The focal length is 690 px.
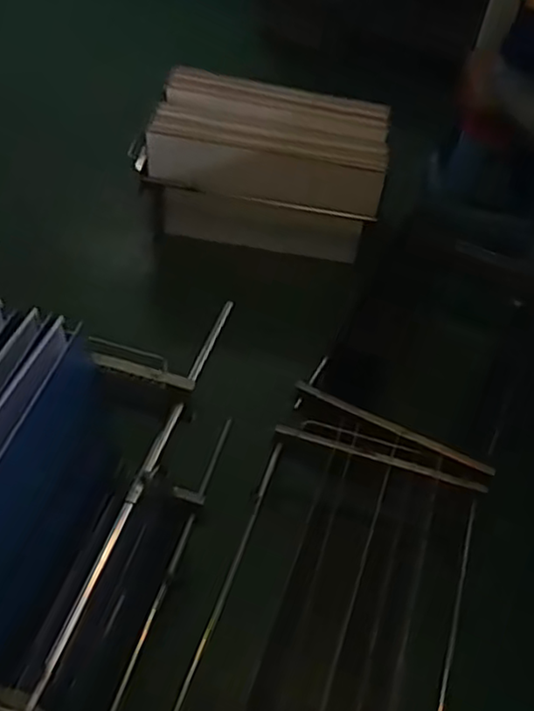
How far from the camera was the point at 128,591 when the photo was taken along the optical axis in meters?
1.153

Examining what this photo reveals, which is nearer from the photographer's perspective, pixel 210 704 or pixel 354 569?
pixel 354 569

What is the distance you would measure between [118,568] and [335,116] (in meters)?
1.350

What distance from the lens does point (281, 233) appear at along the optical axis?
1.880 m

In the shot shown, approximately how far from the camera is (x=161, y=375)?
38.28 inches

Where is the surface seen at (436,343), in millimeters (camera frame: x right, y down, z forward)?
(371, -26, 1463)

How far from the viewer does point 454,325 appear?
1.463 m

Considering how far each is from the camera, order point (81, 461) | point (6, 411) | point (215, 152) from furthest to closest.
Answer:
point (215, 152) → point (81, 461) → point (6, 411)

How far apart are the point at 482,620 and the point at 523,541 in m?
0.169

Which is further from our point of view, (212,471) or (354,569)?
(212,471)

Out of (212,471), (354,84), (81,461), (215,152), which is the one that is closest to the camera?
(81,461)

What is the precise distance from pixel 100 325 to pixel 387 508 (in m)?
1.137

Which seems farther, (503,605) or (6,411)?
(503,605)

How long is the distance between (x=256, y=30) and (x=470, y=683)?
89.82 inches

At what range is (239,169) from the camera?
183.8 centimetres

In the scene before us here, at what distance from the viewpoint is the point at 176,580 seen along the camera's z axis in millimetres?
1179

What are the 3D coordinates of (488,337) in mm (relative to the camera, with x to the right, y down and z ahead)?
(486, -39, 1450)

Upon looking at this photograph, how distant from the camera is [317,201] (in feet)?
6.033

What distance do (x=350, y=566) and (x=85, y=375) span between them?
1.688 feet

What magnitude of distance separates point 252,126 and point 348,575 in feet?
4.139

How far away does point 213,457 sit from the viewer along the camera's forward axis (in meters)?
1.340

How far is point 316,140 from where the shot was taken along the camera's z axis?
1.878 metres

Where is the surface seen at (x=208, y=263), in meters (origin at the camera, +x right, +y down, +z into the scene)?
(-0.118, -0.196, 1.477)
